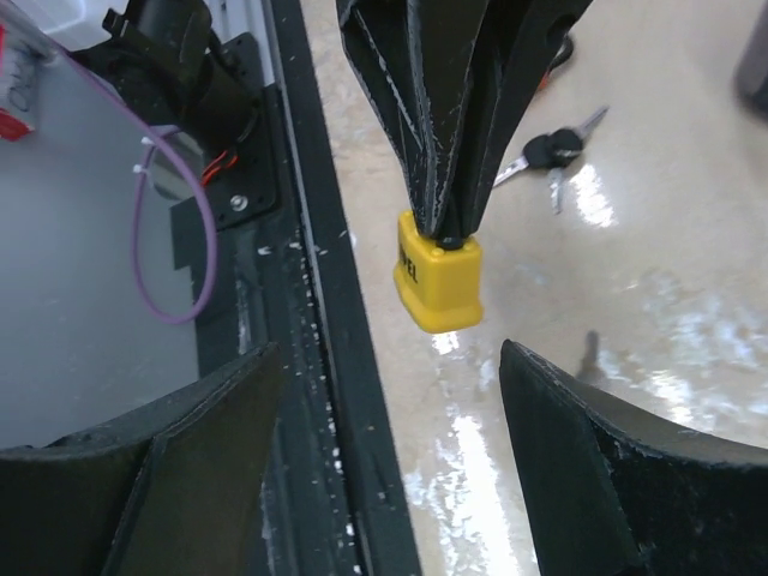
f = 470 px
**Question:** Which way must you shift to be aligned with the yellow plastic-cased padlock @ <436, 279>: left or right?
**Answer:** right

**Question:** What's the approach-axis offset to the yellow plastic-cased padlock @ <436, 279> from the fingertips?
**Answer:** 0.035 m

